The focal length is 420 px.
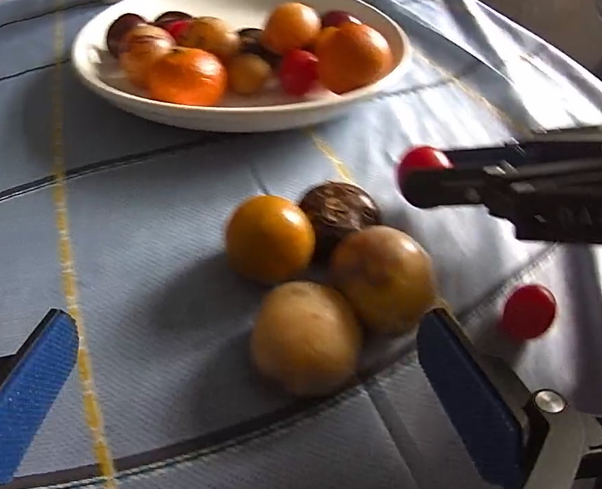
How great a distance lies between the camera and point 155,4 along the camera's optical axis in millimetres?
326

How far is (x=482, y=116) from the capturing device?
0.298 meters

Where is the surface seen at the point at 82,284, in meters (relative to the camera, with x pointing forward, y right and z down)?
(0.173, -0.099, 0.021)

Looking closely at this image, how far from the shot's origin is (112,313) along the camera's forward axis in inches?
6.61

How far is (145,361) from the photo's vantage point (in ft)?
0.516

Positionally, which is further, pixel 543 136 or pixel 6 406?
pixel 543 136

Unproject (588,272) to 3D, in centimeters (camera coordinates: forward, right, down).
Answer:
(20.1, 16.7, 2.1)

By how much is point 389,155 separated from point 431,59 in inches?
6.33

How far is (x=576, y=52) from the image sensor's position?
44.34 inches

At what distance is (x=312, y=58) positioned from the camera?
254 mm

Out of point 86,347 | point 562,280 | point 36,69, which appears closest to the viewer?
point 86,347

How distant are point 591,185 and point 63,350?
168 millimetres

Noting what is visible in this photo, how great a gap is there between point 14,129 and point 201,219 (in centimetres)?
16.6

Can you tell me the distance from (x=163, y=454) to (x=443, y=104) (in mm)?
296

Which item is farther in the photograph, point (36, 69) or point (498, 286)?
point (36, 69)

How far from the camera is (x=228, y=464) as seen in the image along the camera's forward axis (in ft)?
0.449

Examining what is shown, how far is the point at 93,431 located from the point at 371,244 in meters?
0.128

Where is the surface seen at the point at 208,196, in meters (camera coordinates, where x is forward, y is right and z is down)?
(0.217, -0.049, -0.025)

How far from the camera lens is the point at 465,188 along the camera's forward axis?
16.8cm

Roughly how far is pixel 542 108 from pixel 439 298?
9.45 inches

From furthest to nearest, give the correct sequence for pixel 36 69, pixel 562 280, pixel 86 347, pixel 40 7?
pixel 40 7 → pixel 36 69 → pixel 562 280 → pixel 86 347

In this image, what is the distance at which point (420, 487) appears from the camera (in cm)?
13.4

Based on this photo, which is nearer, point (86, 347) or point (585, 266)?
point (86, 347)
